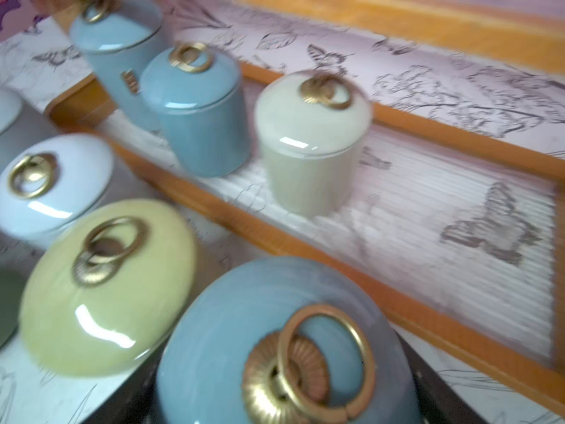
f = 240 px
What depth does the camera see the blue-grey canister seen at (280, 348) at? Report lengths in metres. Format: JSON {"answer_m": 0.064}
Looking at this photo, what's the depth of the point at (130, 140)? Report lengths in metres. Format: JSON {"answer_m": 0.277}
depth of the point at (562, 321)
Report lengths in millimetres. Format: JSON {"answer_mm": 169}
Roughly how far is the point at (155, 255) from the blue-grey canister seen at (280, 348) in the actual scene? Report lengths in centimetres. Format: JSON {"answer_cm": 7.9}
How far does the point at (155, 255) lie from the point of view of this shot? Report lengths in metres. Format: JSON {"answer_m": 0.113}
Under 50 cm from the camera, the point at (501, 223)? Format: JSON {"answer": true}
